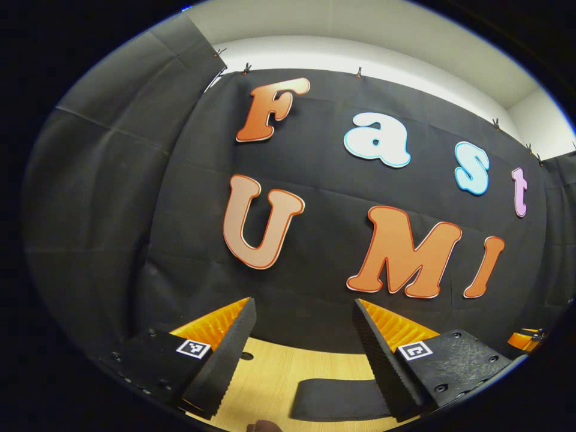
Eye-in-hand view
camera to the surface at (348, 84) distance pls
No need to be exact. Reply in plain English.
From the lens, the surface at (348, 84) is about 572mm away.
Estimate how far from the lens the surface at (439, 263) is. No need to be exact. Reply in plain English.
The camera's distance to the surface at (439, 263) comes out to 488mm.
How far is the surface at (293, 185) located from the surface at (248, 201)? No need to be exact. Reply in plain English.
A straight line from the surface at (293, 185) to the surface at (248, 201) would be 171mm long.
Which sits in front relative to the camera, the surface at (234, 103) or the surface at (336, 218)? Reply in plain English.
Of the surface at (234, 103) and the surface at (336, 218), the camera is closer to the surface at (336, 218).
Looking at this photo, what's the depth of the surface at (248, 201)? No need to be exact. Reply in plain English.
The surface at (248, 201) sits 658mm from the camera.
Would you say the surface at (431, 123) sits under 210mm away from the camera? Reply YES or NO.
NO
